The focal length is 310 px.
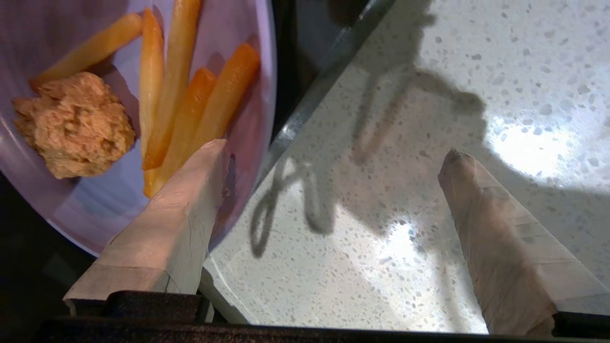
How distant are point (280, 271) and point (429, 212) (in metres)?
0.114

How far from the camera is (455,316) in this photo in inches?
7.09

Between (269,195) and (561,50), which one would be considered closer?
(561,50)

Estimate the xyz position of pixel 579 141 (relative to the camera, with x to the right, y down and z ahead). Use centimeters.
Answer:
(11.8, -1.3, 13.1)

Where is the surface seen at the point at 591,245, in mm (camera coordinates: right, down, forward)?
(134, 35, 143)

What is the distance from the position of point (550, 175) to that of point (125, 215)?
24.3 centimetres

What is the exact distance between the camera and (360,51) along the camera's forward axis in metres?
0.153

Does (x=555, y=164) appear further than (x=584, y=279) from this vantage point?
Yes

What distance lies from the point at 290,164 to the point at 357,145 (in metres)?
0.044

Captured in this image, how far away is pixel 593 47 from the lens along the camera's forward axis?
120 millimetres

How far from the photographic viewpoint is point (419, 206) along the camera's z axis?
16.7 cm

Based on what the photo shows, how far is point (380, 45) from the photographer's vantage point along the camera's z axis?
14.9 centimetres

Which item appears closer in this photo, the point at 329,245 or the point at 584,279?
the point at 584,279

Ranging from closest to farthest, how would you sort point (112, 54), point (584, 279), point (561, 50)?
point (584, 279)
point (561, 50)
point (112, 54)

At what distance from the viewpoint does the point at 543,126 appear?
134 millimetres

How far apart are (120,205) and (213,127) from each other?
0.109 m

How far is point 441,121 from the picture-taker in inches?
5.85

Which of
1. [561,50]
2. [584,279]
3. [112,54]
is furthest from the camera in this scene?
[112,54]

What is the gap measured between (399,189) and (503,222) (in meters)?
0.083

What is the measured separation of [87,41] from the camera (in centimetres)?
17.6

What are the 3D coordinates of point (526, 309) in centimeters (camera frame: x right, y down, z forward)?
(5.2, 3.3, 7.2)

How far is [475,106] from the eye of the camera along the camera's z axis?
5.57 inches

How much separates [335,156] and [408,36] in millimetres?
71
